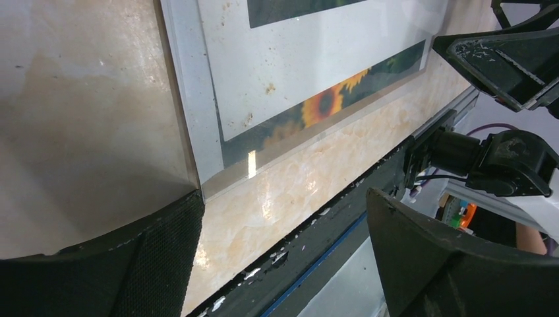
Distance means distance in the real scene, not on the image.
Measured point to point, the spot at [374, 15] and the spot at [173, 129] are 17.0 cm apart.
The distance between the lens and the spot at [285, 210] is 22.2 cm.
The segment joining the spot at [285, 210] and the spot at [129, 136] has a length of 13.5 cm.
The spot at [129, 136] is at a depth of 11.3 cm.
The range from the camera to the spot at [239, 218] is 18.4 cm.
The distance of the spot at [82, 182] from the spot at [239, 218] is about 9.6 cm.
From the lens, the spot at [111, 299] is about 6.8 cm away.
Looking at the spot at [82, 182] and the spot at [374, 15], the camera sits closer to the spot at [82, 182].
